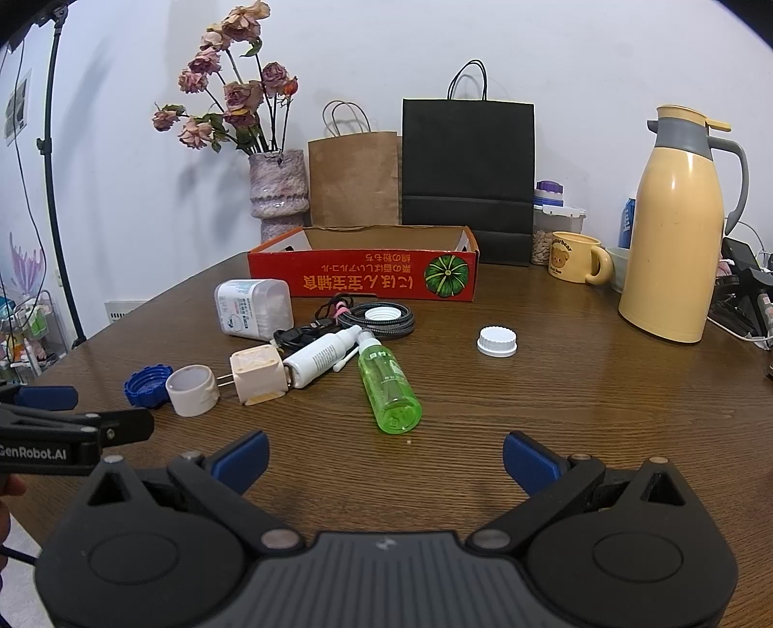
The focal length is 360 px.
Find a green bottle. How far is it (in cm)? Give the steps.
Pixel: (388, 389)
Opposite edges: (365, 391), (403, 372)
Size in the image = sqrt((403 - 365)^2 + (391 - 372)^2) = 42 px
True size ≈ 3.1 cm
Depth = focal length * true size / size in the image = 360 * 3.1 / 42 = 26.6 cm
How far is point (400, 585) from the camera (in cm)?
4.5
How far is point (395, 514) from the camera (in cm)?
19.0
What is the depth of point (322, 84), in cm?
65.9
